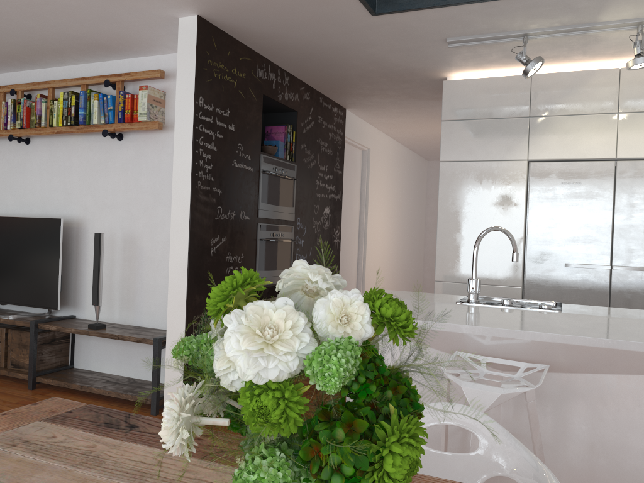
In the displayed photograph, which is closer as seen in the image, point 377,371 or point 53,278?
point 377,371

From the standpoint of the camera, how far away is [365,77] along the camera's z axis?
14.7 feet

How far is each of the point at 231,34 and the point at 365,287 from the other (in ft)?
11.4

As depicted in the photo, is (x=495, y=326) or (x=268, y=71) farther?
(x=268, y=71)

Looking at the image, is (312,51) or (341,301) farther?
(312,51)

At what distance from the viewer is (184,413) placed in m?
0.63

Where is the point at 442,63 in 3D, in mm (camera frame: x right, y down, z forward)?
(876, -1293, 4058)

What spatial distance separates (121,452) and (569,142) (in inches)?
144

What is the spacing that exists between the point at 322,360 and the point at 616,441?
2.03m

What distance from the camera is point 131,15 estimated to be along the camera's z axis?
3.38m

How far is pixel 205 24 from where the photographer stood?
3407 mm

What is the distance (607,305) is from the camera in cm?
381

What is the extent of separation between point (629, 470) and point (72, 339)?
12.9 ft

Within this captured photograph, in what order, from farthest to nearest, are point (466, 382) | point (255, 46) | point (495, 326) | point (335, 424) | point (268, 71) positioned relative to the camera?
point (268, 71) > point (255, 46) > point (495, 326) > point (466, 382) > point (335, 424)

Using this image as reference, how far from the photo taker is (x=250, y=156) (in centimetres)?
395

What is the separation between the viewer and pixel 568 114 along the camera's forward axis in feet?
12.8

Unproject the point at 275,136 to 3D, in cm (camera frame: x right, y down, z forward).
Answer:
(-37, -85, 451)

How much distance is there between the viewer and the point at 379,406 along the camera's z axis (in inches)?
26.8

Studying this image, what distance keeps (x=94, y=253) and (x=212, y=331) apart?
368 cm

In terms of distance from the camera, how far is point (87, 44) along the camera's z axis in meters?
3.95

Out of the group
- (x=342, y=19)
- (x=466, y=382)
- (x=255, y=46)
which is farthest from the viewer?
(x=255, y=46)

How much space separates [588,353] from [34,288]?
394cm

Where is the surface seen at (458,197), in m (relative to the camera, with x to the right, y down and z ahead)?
(1.03, -0.33, 4.20)
